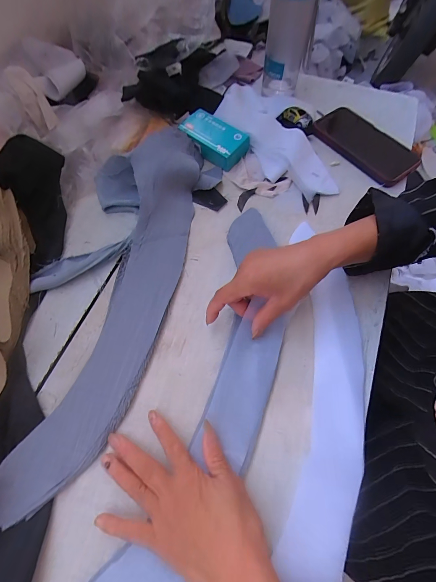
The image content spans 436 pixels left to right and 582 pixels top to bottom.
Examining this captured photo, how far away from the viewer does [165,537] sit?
0.787ft

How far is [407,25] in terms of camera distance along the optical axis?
1.049m

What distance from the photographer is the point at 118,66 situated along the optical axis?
442 millimetres

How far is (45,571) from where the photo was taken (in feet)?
0.839

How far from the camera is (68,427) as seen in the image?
289 mm

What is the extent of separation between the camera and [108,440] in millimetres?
291

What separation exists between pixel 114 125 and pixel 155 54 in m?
0.134

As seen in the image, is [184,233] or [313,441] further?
[184,233]

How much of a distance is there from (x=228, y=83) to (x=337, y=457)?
2.050 ft

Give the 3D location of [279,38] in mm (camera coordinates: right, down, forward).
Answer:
(117, -483, 545)

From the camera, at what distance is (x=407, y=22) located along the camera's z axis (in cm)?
104.1

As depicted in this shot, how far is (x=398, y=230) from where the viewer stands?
0.940ft

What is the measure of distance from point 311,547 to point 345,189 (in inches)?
16.83

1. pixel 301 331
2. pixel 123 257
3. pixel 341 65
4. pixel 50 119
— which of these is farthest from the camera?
pixel 341 65

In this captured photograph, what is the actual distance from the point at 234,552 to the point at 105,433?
0.510 feet

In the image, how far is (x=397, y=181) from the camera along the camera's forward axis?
1.395ft

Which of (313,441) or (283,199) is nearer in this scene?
(313,441)

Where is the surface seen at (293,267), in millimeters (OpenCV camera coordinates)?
(74, -23, 280)

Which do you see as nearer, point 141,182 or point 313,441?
point 313,441

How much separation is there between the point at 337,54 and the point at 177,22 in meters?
1.015

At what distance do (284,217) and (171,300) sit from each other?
202 millimetres

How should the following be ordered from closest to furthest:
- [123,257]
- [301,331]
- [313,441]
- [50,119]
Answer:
1. [313,441]
2. [301,331]
3. [123,257]
4. [50,119]

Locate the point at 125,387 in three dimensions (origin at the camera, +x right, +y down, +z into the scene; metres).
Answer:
(-0.099, 0.103, 0.306)
